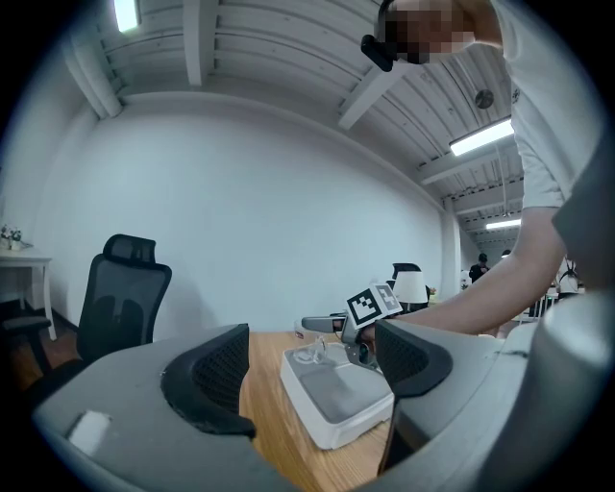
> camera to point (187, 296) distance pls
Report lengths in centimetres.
Roughly 85.5 cm.
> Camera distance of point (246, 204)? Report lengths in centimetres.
Roughly 108.5 cm.
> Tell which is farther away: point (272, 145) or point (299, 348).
Point (272, 145).
